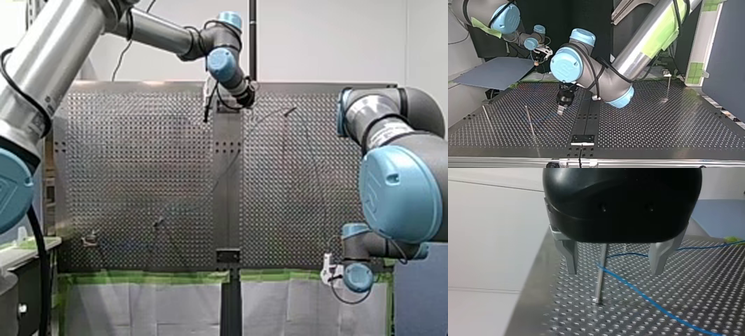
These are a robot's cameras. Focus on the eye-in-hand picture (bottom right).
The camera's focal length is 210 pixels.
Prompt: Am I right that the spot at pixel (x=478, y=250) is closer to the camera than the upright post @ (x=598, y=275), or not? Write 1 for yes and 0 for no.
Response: 0

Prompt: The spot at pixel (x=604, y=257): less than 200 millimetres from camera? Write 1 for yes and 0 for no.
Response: 0

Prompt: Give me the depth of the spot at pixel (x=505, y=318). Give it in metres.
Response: Maybe 1.241 metres.

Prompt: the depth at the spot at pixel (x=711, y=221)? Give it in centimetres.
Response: That's 107.3 centimetres.

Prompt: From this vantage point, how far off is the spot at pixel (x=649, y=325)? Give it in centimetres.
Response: The camera is 33.1 centimetres from the spot at pixel (x=649, y=325).

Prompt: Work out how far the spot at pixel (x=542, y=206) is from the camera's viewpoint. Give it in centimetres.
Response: The depth is 120.3 centimetres.

